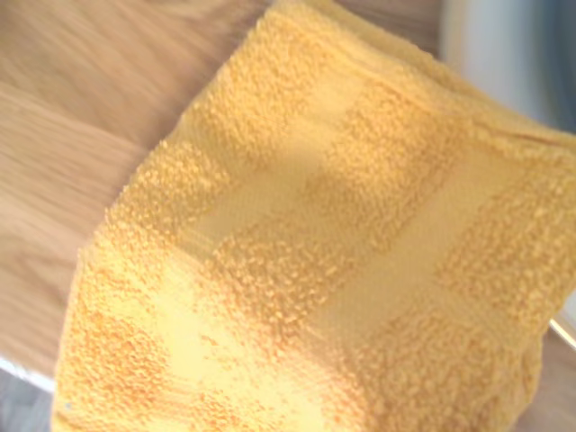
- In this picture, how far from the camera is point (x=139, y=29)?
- 21.0 centimetres.
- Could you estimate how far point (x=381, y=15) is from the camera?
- 20.3 centimetres.
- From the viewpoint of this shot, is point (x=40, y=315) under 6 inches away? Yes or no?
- No.
